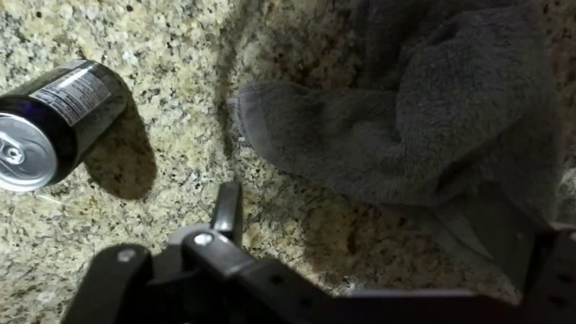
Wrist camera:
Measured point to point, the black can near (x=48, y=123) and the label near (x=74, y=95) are 3.8 cm apart.
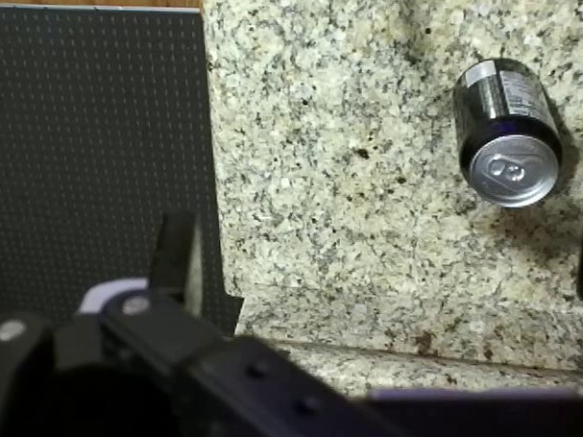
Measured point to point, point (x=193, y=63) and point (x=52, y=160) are 47.7 cm apart.
